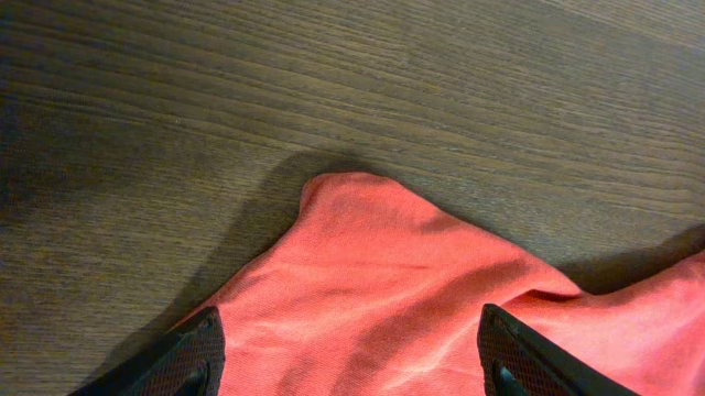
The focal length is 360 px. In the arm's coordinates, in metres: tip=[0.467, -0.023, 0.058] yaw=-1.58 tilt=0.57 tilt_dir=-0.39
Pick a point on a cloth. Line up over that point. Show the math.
Cloth: pixel (350, 307)
Where the gripper would land: (315, 283)
Error right in the image ≈ 0.017 m
Error up in the image ≈ -0.011 m
Image right, in the arm's axes = (cos(yaw), sin(yaw)) = (cos(-1.58), sin(-1.58)) = (-0.009, -1.000)
Image up, in the arm's axes = (-sin(yaw), cos(yaw)) = (1.000, -0.009)
Move = error right × image right + error up × image up = 0.017 × (-0.009, -1.000) + (-0.011) × (1.000, -0.009) = (-0.011, -0.017) m
Target = tip + move = (0.467, -0.023) + (-0.011, -0.017) = (0.456, -0.040) m
Distance to move = √((-0.011)² + (-0.017)²) = 0.02025 m
Lined up already (within 0.02 m)? 0.02025 ≥ 0.02, so no
